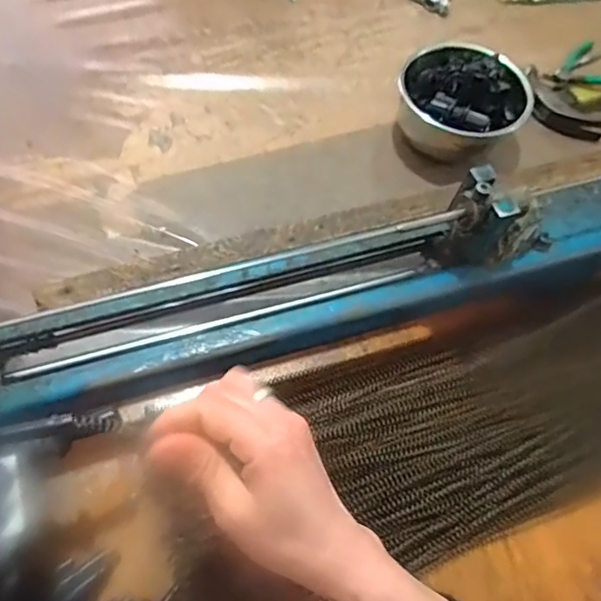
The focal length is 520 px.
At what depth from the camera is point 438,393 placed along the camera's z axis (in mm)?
495

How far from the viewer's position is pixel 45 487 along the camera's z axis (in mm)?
349

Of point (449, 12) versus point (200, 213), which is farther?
point (449, 12)

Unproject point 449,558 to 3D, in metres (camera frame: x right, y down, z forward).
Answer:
(0.120, 0.213, 0.412)

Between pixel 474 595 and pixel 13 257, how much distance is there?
526 millimetres

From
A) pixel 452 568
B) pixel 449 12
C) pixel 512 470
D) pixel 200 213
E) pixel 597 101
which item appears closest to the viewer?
pixel 452 568

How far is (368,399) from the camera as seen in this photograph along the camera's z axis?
47.9 cm

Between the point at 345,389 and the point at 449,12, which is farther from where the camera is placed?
the point at 449,12

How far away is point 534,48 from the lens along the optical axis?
0.825 metres

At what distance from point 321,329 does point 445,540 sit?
0.200m

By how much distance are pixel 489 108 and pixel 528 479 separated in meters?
0.396

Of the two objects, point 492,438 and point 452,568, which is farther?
point 492,438

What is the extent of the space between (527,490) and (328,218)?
32.7cm

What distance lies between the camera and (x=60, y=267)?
555mm

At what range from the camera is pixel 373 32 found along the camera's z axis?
0.807 m

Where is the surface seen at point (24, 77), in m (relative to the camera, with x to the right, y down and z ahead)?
(-0.426, -0.334, 0.799)

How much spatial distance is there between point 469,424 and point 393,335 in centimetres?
11.3

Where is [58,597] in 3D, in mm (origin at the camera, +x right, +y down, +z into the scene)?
(-174, 216, 331)

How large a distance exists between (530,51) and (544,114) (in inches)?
5.75

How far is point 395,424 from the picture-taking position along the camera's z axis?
469 millimetres

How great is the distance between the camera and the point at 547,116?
0.723 m

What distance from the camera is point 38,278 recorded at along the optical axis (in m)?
0.523

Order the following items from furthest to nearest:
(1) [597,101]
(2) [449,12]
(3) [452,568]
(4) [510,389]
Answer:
(2) [449,12] → (1) [597,101] → (4) [510,389] → (3) [452,568]
